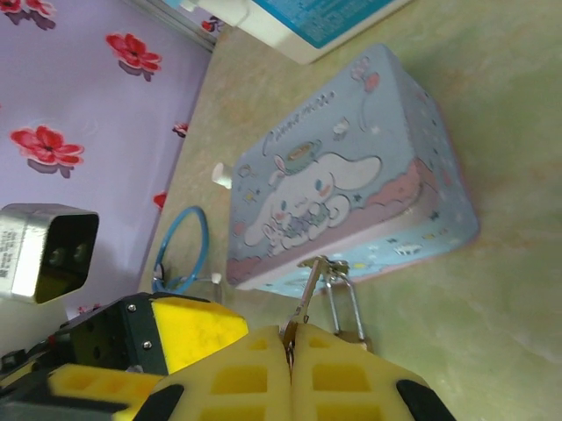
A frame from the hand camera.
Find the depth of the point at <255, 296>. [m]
0.365
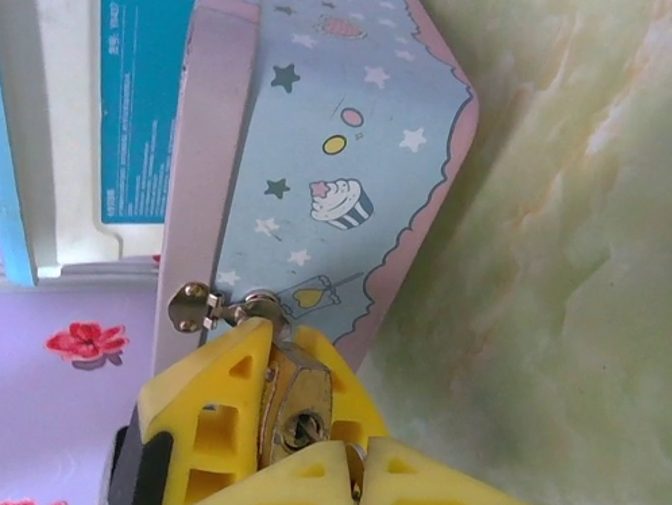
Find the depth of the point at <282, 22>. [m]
0.139
